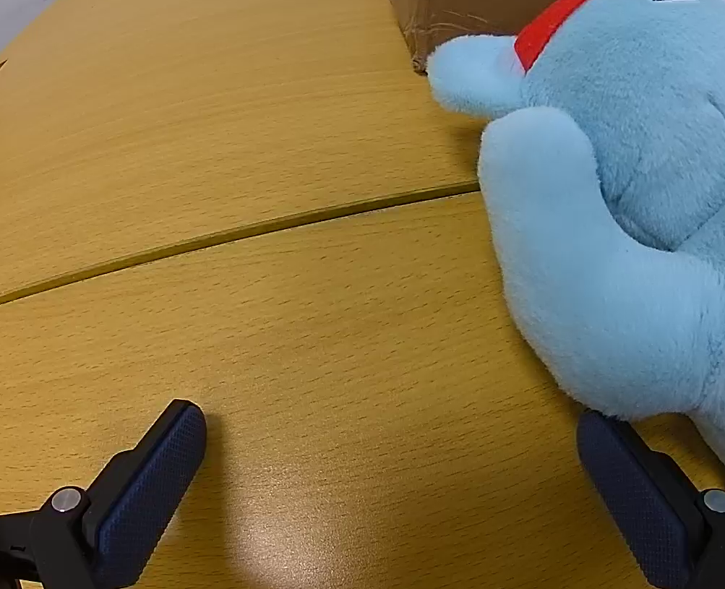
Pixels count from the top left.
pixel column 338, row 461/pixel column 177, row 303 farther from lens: pixel column 177, row 303
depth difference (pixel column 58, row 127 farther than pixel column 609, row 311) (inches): 5
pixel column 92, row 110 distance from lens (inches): 8
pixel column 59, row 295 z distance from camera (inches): 6
